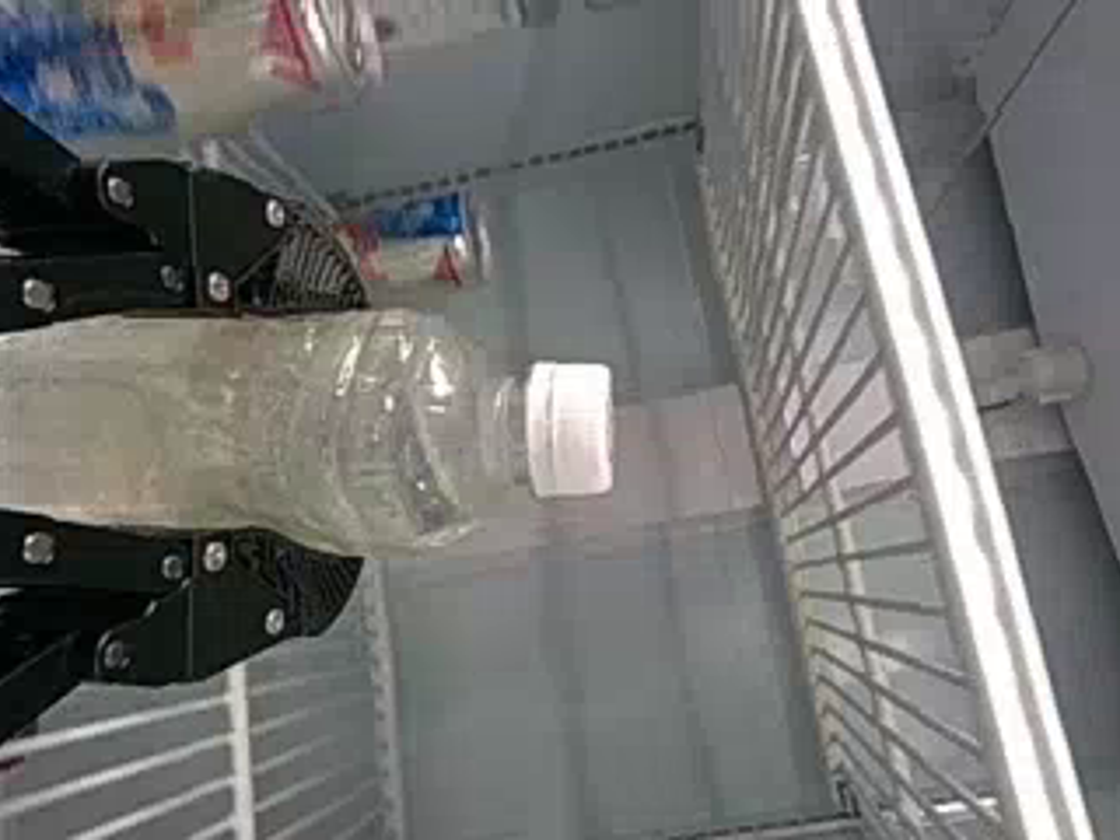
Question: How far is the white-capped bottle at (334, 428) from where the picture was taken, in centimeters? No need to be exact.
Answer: 14 centimeters.

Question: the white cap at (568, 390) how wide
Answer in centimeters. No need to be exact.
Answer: 2 centimeters.

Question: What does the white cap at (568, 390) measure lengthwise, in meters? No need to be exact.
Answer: 0.03 meters.

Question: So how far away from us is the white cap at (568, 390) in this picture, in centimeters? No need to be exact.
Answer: 17 centimeters.

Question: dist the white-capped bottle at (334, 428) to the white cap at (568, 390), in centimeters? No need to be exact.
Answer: 5 centimeters.

